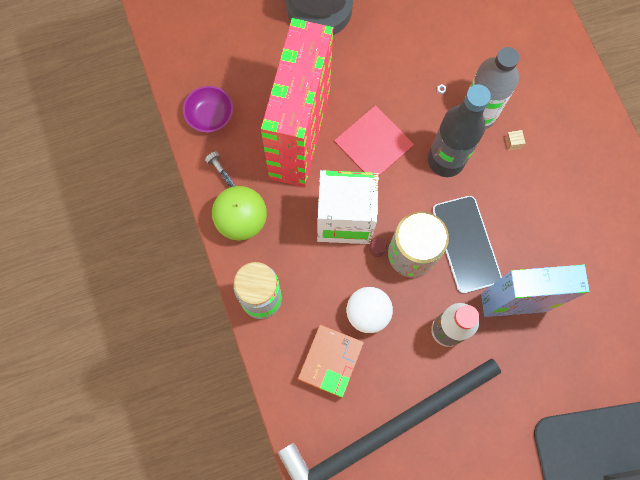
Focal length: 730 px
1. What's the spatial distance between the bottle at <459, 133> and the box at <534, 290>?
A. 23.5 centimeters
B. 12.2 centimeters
A.
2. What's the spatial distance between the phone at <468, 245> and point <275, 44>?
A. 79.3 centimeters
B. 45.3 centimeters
B.
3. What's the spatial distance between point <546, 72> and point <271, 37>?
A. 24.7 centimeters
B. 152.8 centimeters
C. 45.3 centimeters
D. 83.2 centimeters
C.
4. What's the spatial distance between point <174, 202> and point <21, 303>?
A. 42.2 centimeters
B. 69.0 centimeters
A.
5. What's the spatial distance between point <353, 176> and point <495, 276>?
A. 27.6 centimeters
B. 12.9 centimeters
A.
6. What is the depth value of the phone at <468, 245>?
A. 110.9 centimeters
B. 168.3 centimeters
A.
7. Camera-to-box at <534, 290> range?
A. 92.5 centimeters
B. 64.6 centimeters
A.
